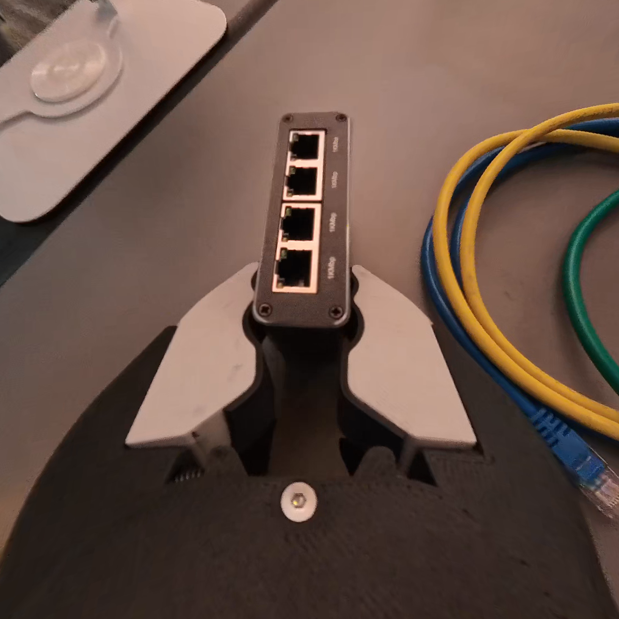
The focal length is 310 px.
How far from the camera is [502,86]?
0.174 m

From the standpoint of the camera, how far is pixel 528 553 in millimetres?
50

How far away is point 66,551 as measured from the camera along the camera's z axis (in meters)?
0.051

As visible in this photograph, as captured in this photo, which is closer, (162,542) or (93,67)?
(162,542)

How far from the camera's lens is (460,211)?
0.155 metres

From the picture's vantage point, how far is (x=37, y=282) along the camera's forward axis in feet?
0.620

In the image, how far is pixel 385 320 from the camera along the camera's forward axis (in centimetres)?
9.5

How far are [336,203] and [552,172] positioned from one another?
137 millimetres

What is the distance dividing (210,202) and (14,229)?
0.140m

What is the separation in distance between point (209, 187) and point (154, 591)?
0.190m

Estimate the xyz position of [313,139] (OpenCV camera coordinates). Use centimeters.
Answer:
(0.2, -6.4, 11.0)

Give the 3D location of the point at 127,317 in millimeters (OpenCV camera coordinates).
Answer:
(-102, 3, 173)

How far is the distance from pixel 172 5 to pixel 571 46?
29.7 centimetres

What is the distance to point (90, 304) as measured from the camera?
17.9 centimetres

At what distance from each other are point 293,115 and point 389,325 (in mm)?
88

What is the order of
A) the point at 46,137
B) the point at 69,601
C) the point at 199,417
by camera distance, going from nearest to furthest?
the point at 69,601
the point at 199,417
the point at 46,137

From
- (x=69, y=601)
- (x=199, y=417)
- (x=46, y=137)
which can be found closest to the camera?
(x=69, y=601)

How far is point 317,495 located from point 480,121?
20.8 cm

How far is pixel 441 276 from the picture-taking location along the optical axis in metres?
0.132

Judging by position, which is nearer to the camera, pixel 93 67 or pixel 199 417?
pixel 199 417

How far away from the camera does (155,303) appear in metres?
0.172

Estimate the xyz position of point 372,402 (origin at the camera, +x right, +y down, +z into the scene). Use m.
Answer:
(0.015, 0.021, 0.072)
